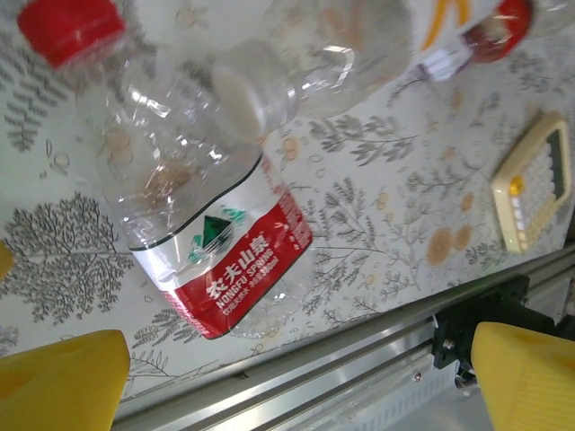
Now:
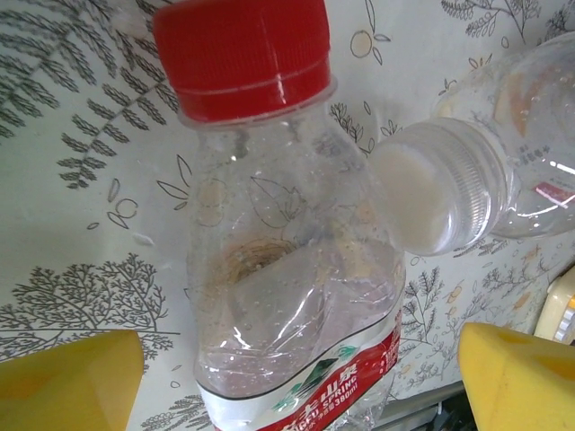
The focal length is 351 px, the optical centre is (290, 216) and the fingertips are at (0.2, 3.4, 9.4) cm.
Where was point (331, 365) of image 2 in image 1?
[227, 227]
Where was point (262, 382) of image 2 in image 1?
[159, 227]
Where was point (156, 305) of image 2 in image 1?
[108, 231]
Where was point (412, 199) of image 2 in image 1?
[234, 98]
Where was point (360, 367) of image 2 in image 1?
[267, 239]
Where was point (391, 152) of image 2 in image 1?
[217, 75]
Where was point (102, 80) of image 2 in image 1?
[17, 78]
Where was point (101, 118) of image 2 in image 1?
[24, 102]
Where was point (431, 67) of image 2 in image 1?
[251, 19]
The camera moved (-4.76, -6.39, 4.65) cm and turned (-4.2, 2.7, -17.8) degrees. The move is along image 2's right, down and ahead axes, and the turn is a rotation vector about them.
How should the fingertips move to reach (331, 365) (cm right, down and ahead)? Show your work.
Match in image 1: (227, 227)
Lens distortion: small
With the camera's turn undone = (227, 227) rotated by (4.2, -2.7, 17.8) degrees = (213, 179)
Shift in y = 179 - 365 = -186 px
Pixels from centre = 179 - 216 = -37 px
Depth = (focal length * move down - pixels from centre * move ahead) / shift = (351 * (-6.39) - (-37) * 4.65) / (-186) = (-2242.89 - (-172.05)) / (-186) = -2070.84 / (-186) = 11.1 cm
Right of the camera = (x - centre x) * depth / focal length = (331 - 290) * 11.1 / 351 = 1.3 cm
Down from the camera = (y - centre y) * depth / focal length = (365 - 216) * 11.1 / 351 = 4.7 cm
From the fingertips = (right, down, depth) - fingertips = (1.3, 4.7, 11.1) - (0.2, 3.4, 9.4) = (1.1, 1.3, 1.7) cm
Would closing now pinch that exact spot? no
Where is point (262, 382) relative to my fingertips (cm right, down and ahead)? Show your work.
Match in image 1: (159, 227)
Lens distortion: small
With the camera's turn undone = (159, 227) rotated by (4.2, -2.7, 17.8) degrees = (146, 157)
Shift in y = 157 - 382 = -225 px
Pixels from centre = 157 - 216 = -59 px
Depth = (focal length * move down - pixels from centre * move ahead) / shift = (351 * (-6.39) - (-59) * 4.65) / (-225) = (-2242.89 - (-274.35)) / (-225) = -1968.54 / (-225) = 8.7 cm
Right of the camera = (x - centre x) * depth / focal length = (262 - 290) * 8.7 / 351 = -0.7 cm
Down from the camera = (y - centre y) * depth / focal length = (382 - 216) * 8.7 / 351 = 4.1 cm
From the fingertips = (right, down, depth) - fingertips = (-0.7, 4.1, 8.7) - (0.2, 3.4, 9.4) = (-0.9, 0.7, -0.7) cm
Would closing now pinch that exact spot? yes
